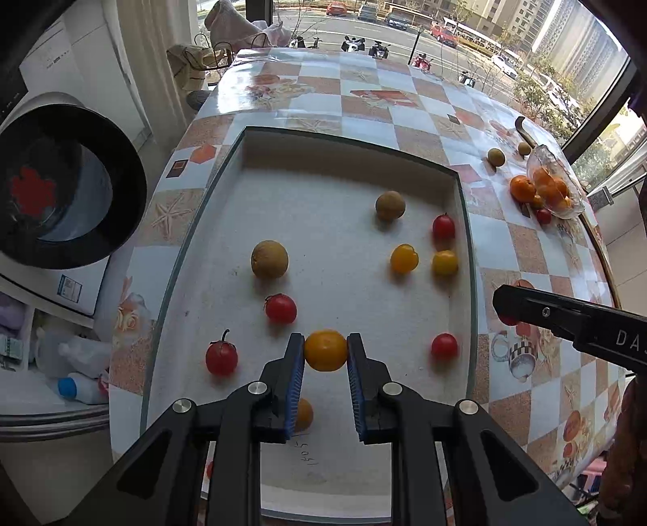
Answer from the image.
1. Need depth of the point at (x=357, y=482) from the camera. Use inches.
5.3
2. Give me the direct distance from the point at (x=315, y=270) to the point at (x=265, y=424). Use inches.
5.1
3. does the point at (x=267, y=148) sit further than 5 inches away from the lens
yes
4. Taking depth into account, what's the distance between the point at (x=390, y=132) and the point at (x=485, y=227) in inches?
6.3
5. Need to know if the point at (x=315, y=270) is further from the camera than the point at (x=485, y=227).
no
